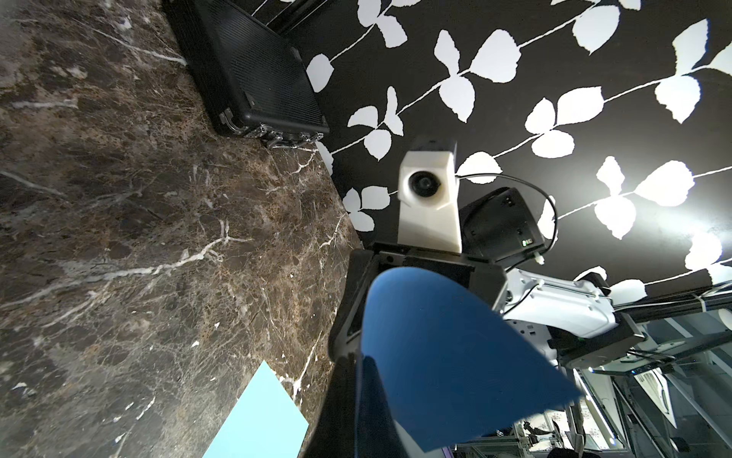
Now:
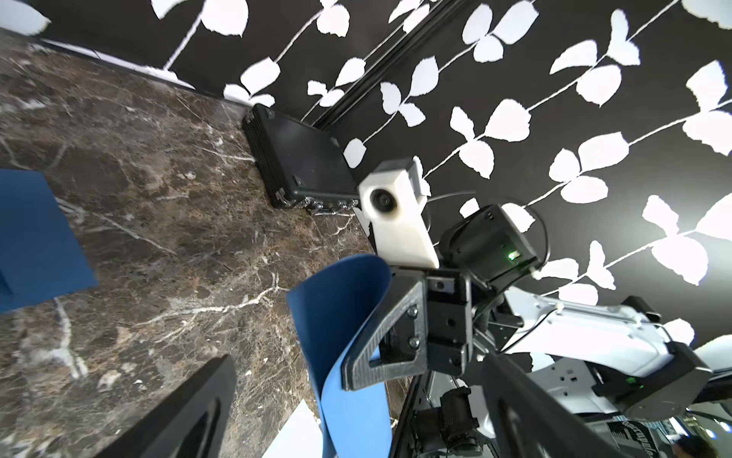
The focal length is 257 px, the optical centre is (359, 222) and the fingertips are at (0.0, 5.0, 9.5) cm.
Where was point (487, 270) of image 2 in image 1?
[496, 252]
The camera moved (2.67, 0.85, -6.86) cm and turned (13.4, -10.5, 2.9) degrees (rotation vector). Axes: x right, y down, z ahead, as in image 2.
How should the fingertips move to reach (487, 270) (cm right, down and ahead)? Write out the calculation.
Match in image 1: (496, 252)
Lens distortion: small
Corrected for the turn = (496, 252) rotated by (-13.4, 10.5, -2.9) degrees = (578, 315)
Disparity in x = 578 - 487 = 91 px
Pixels from centre = 578 - 359 = 219 px
Depth = (focal length × move right - pixels from centre × move ahead) / disparity = (257 × 2.67 - 219 × (-6.86)) / 91 = (686.19 - (-1502.34)) / 91 = 2188.53 / 91 = 24.0 cm
Right of the camera ≈ 12.0 cm
Down from the camera ≈ 4.2 cm
Offset = (right, down, depth) - fingertips = (12.0, 4.2, 24.0) - (0.0, 5.0, 9.5) = (12.0, -0.8, 14.5) cm
Between the fingers? no
